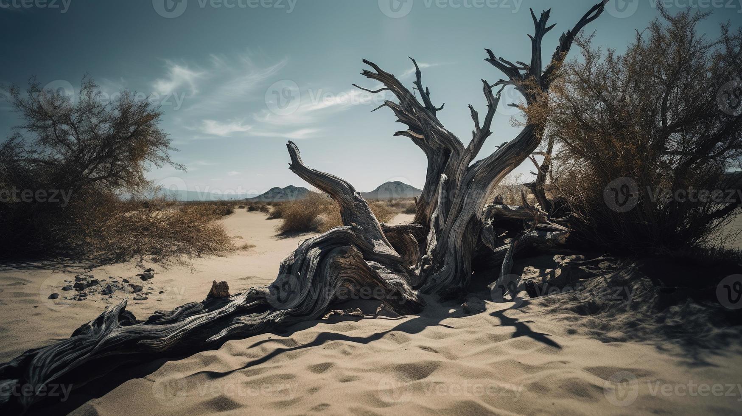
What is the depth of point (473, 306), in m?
4.047
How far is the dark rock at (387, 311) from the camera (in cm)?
405.3
